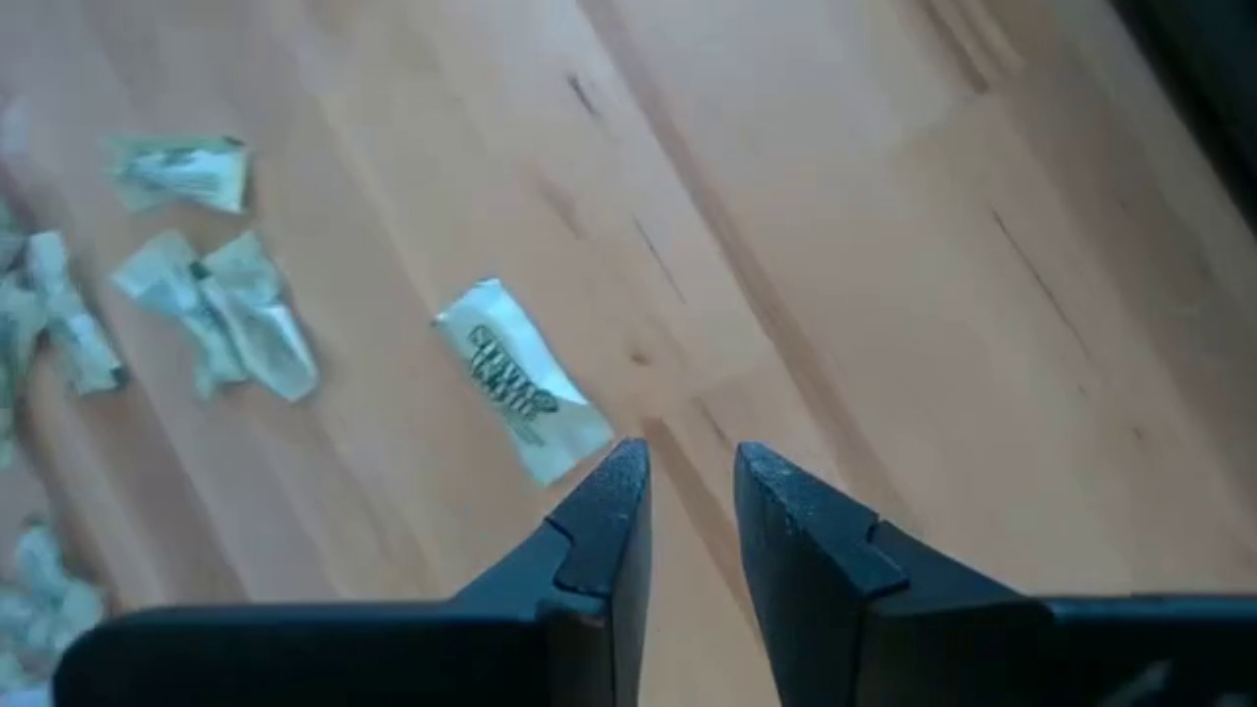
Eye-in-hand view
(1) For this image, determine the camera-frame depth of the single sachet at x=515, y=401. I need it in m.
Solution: 0.188
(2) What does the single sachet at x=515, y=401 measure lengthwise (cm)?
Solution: 6.0
